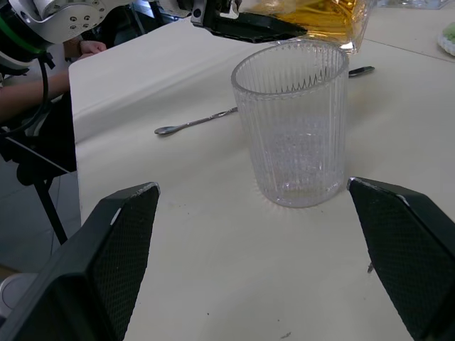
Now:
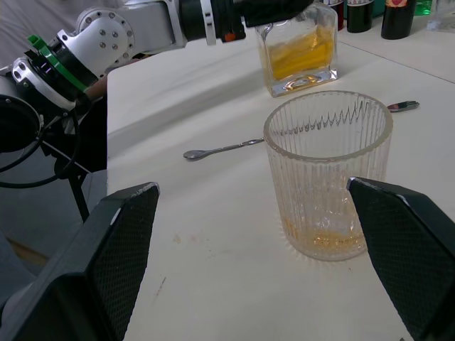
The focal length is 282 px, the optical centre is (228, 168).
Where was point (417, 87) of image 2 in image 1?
[372, 54]
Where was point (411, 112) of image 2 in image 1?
[368, 77]
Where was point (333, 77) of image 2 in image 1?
hidden
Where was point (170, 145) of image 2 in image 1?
[140, 125]
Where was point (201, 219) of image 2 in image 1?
[177, 187]
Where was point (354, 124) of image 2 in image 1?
[316, 74]
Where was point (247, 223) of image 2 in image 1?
[222, 185]
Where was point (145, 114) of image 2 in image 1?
[112, 99]
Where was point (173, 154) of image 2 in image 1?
[144, 132]
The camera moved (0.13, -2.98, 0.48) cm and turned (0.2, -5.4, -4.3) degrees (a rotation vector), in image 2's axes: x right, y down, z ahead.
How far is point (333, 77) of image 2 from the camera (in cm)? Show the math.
In image 1: hidden, so can't triangulate
Depth by eye ≈ 36.8 cm
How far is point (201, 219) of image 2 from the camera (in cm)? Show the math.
In image 1: (177, 187)
Lens distortion: small
With the camera's turn undone = (177, 187) rotated by (-0.2, 5.4, 4.3) degrees = (203, 185)
Parallax in y = 185 - 219 = -34 px
Pixels from centre = 185 - 168 = 17 px
Depth = (focal length * move down - pixels from centre * move ahead) / parallax = (282 * (-2.98) - 17 * 0.48) / (-34) = (-840.36 - 8.16) / (-34) = -848.52 / (-34) = 25.0 cm
